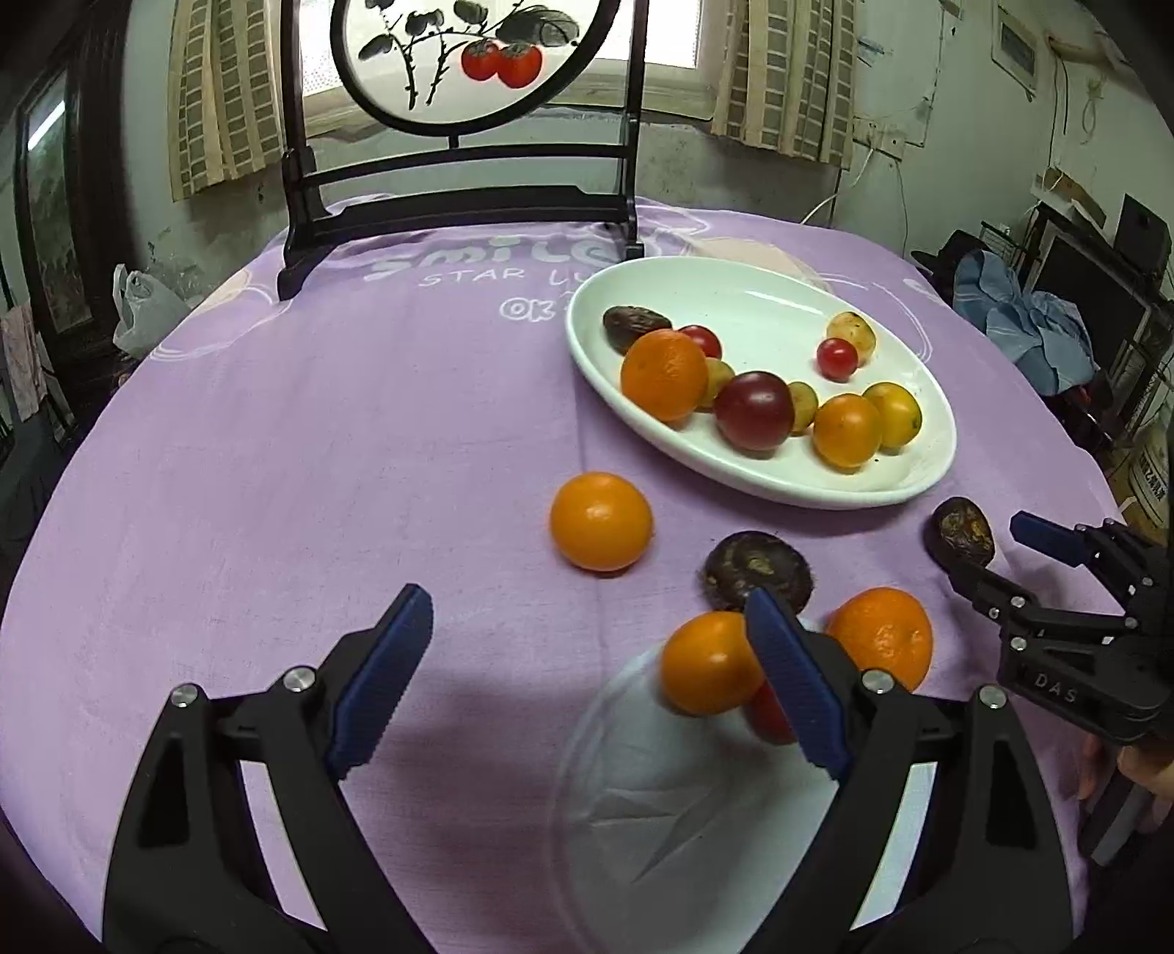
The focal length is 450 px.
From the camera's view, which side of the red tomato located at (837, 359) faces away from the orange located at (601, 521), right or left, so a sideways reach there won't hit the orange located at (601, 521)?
right
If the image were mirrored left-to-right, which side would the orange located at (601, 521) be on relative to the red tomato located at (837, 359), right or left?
right
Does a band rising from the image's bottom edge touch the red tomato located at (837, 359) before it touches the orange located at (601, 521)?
no
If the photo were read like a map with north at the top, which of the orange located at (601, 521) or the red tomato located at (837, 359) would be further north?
the red tomato
